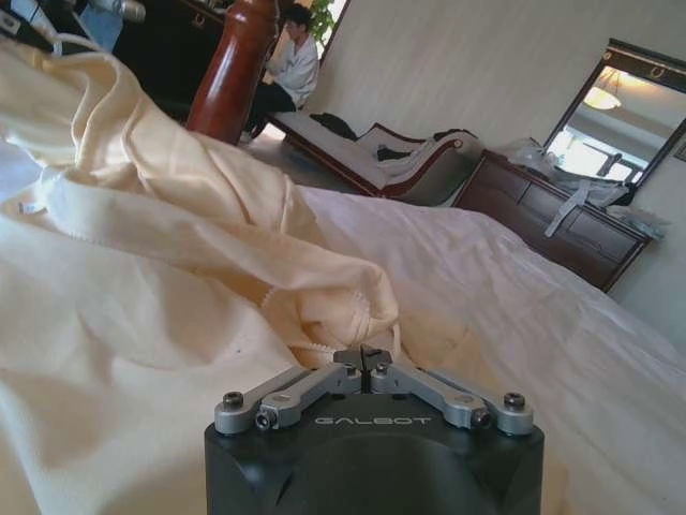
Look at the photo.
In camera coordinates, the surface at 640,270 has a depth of 2.87 metres.
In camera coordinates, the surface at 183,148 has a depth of 0.36 metres.
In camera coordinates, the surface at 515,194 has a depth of 2.86 metres.
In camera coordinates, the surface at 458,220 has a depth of 1.23 metres.
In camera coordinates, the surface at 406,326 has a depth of 0.45 metres.
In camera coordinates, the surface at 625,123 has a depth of 2.85 metres.
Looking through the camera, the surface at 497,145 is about 3.06 metres away.
